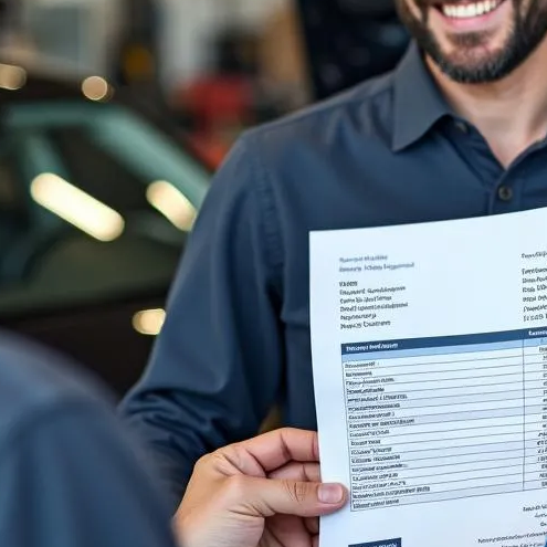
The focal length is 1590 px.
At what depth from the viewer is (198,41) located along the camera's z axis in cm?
1431

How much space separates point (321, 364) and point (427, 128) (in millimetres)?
468

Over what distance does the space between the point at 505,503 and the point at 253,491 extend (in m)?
0.25

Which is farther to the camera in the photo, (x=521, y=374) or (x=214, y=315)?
(x=214, y=315)

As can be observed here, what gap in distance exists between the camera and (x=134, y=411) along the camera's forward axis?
186 cm

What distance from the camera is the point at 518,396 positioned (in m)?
1.56

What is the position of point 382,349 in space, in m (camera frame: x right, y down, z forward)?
(0.11, 0.07, 1.55)

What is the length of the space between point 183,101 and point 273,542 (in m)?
11.9

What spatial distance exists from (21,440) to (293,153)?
1203 millimetres

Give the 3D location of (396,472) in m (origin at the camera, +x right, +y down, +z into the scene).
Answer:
(0.12, 0.19, 1.55)

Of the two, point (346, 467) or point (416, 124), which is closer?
point (346, 467)

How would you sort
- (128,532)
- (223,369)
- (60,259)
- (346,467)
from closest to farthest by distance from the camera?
(128,532)
(346,467)
(223,369)
(60,259)

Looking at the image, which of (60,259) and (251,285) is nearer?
(251,285)

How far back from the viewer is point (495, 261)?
1.57 metres

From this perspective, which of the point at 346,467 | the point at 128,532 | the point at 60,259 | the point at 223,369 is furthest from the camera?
the point at 60,259

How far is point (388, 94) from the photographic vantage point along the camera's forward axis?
1997mm

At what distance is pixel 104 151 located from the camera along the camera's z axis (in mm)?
3560

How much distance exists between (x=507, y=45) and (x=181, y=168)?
5.81 feet

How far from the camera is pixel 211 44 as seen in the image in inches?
561

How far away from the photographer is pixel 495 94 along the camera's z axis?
1.94 meters

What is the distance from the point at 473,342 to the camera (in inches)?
61.2

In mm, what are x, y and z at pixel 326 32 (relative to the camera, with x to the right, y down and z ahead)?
(86, -392, 2570)

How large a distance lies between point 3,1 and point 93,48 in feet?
4.85
